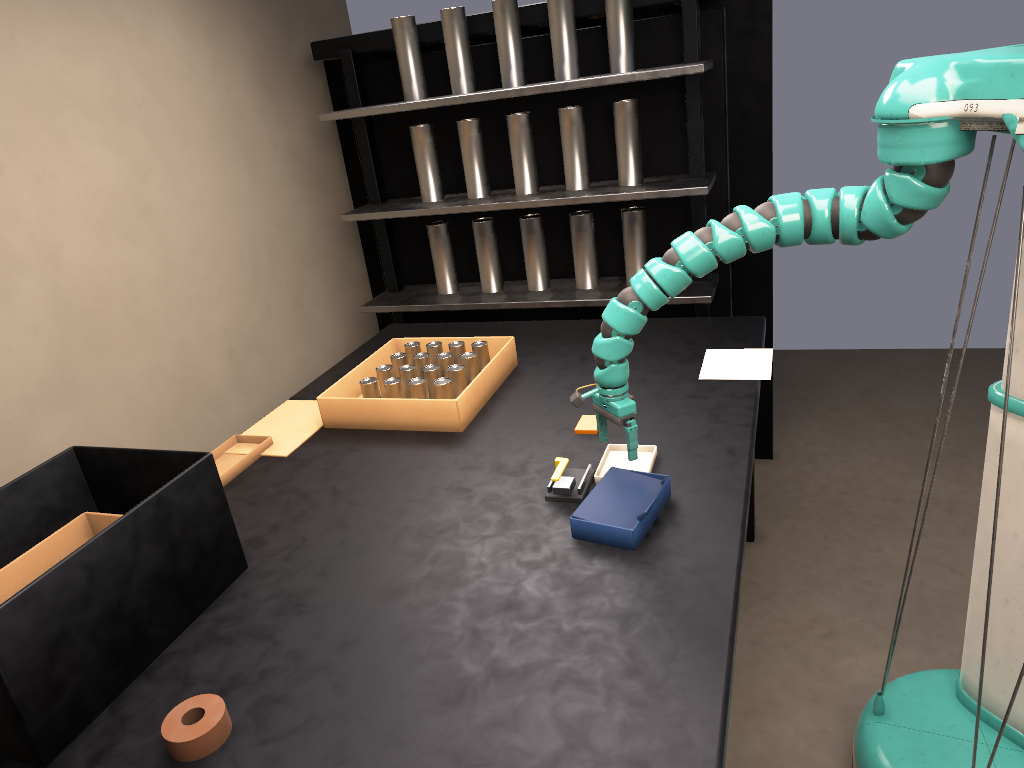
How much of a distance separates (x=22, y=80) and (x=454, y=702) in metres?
1.963

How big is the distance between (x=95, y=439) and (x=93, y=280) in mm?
467

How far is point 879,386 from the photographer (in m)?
3.935

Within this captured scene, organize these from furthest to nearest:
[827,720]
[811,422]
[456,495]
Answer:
1. [811,422]
2. [827,720]
3. [456,495]

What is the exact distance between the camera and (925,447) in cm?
333.0

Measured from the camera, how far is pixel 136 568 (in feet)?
4.426

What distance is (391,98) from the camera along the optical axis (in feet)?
10.085

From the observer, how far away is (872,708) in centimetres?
188.4

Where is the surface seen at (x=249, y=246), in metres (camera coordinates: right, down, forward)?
(-0.991, -0.519, 2.882)

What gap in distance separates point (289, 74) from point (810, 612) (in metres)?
2.812

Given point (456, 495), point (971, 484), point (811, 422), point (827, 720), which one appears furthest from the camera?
point (811, 422)

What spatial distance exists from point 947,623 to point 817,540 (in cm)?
53.8

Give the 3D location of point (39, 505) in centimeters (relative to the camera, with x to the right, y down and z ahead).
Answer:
(-97.4, 25.1, 157.5)

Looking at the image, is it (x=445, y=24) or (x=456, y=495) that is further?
(x=445, y=24)

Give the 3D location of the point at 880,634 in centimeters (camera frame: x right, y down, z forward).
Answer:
(113.9, 77.4, 236.1)

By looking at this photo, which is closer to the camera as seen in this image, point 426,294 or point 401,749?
point 401,749

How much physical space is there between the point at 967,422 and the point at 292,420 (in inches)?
117.26

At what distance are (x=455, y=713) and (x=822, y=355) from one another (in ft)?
12.411

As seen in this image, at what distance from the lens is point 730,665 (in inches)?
47.41

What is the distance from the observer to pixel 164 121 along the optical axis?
248.7 centimetres

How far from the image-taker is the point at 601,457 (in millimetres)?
1873

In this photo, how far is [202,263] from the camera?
8.703 feet
